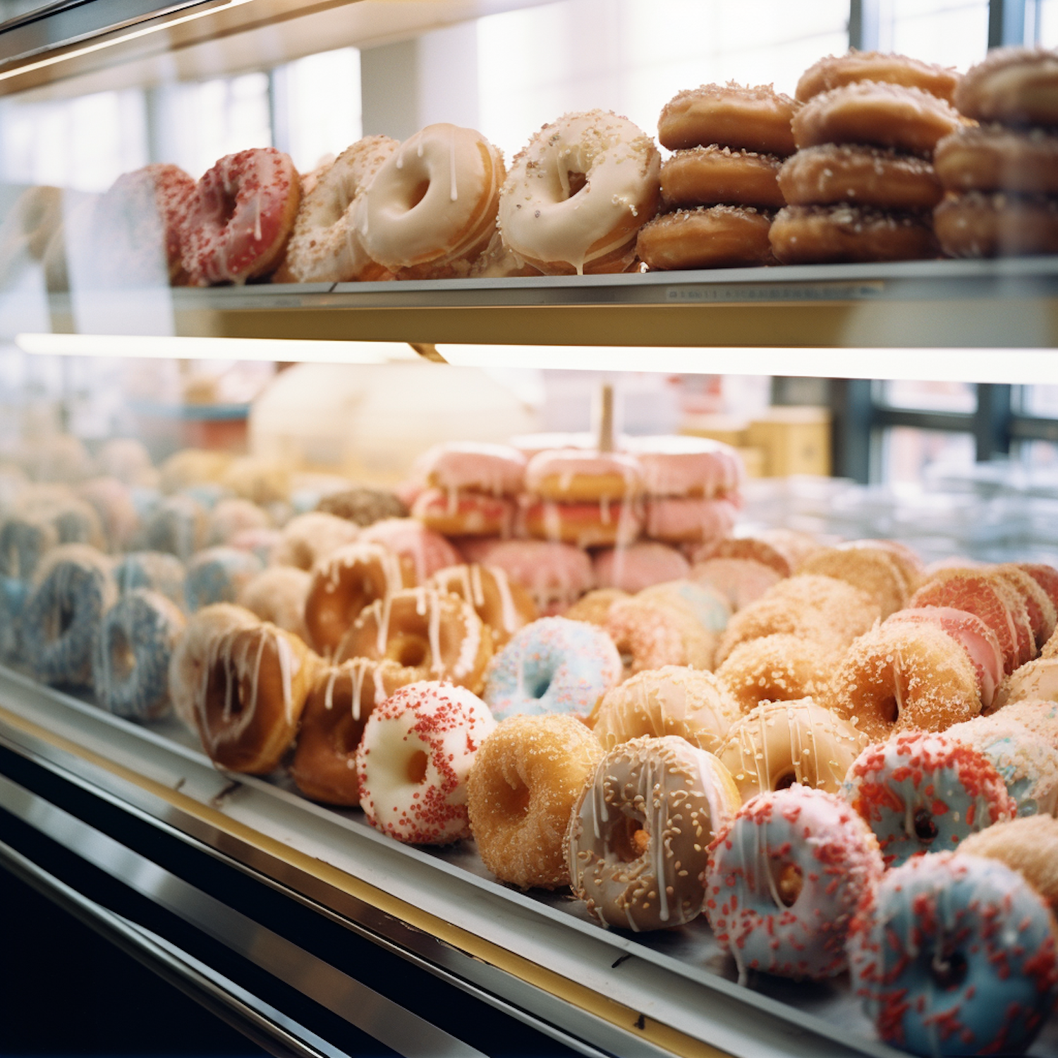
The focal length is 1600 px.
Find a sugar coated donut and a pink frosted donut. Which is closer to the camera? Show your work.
Sugar coated donut: pixel (791, 882), depth ≈ 71.0 cm
Pink frosted donut: pixel (639, 566), depth ≈ 115.8 cm
Compare the depths: 71.0 < 115.8
Closer: sugar coated donut
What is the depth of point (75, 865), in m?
0.957
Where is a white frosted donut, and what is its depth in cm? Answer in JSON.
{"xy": [582, 195], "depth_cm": 77.9}
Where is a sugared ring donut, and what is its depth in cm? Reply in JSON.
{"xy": [649, 833], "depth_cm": 73.5}
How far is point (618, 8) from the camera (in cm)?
88.2
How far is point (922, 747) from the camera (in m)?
0.702
